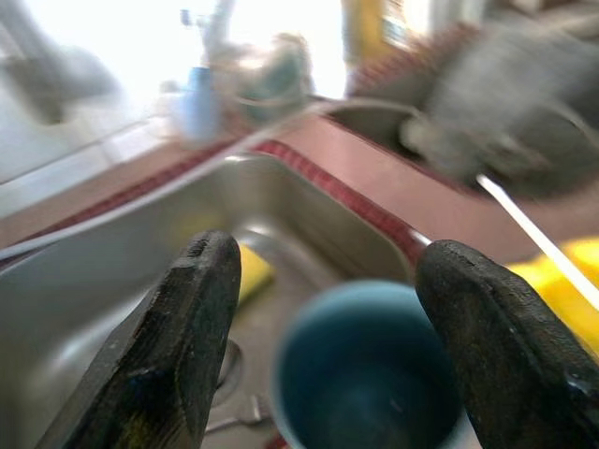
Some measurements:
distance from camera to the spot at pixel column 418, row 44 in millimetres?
592 mm.
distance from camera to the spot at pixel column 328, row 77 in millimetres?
500 mm.
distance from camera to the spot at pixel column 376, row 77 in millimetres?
562 mm.
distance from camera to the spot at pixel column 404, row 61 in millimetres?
587 mm.
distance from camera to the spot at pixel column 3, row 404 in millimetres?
382 mm.
